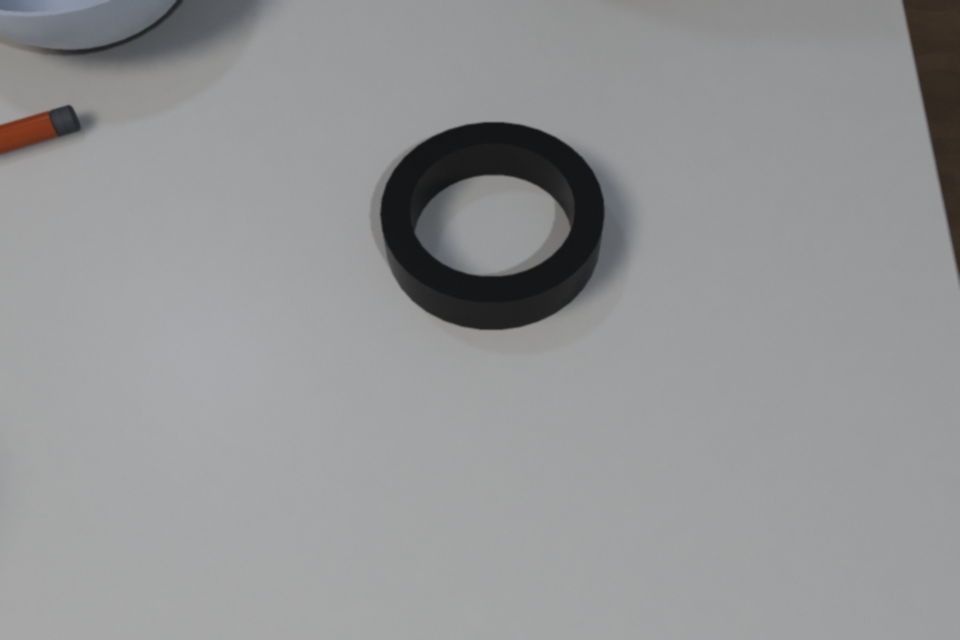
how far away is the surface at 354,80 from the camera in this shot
531 millimeters
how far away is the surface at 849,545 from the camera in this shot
397 millimeters
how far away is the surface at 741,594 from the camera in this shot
388 millimeters
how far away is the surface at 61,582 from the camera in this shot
397 millimeters
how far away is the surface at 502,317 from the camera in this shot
442 millimeters
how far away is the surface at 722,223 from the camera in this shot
478 millimeters
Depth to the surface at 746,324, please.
450 millimeters
